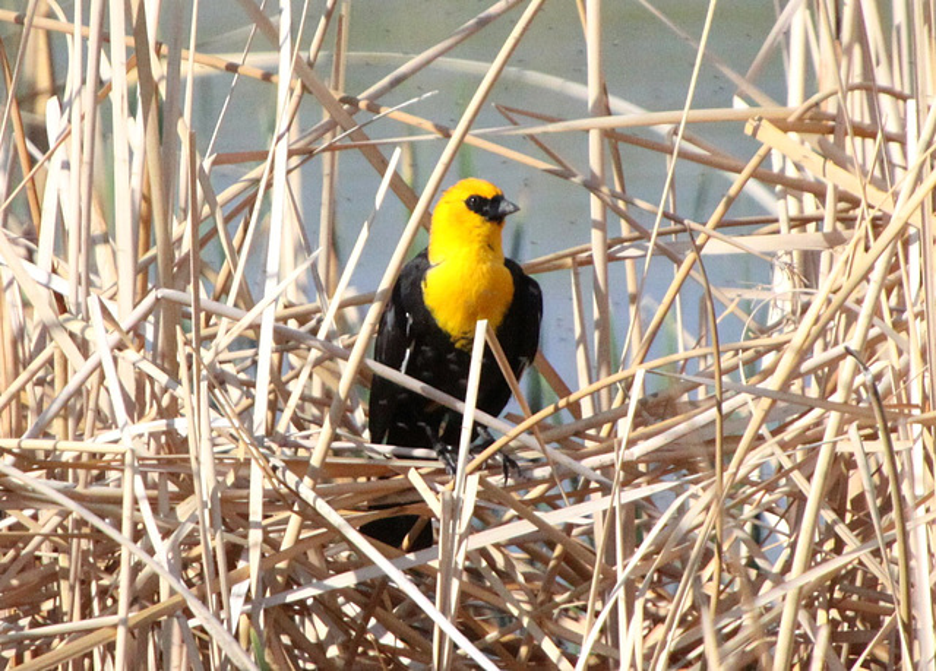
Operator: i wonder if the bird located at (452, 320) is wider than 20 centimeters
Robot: No
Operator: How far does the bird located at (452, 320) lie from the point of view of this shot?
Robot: 888 millimeters.
